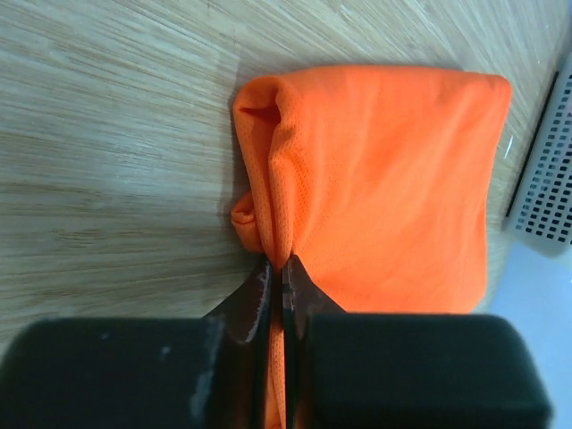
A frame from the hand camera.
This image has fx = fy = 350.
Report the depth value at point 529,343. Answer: 68.4 cm.
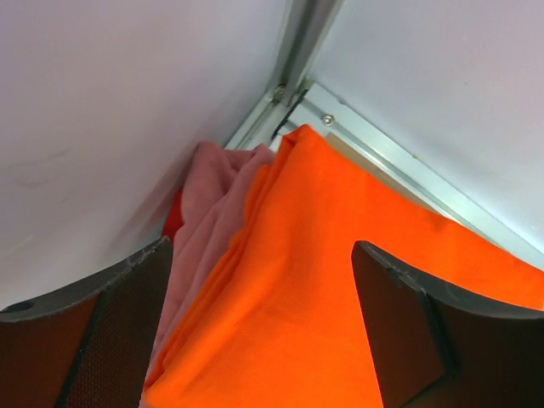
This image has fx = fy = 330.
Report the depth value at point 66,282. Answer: 18.5 cm.
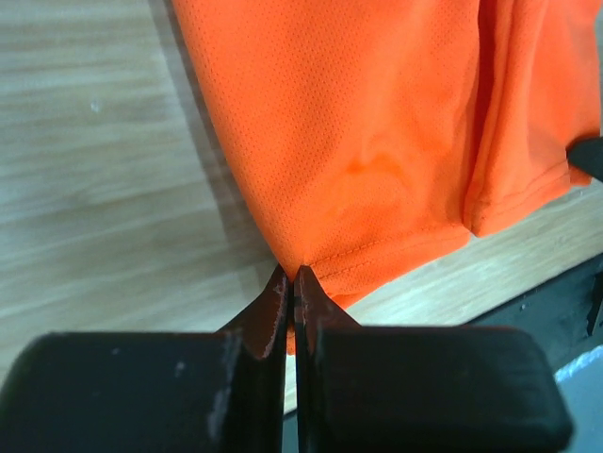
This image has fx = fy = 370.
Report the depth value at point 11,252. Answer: 10.8 cm.
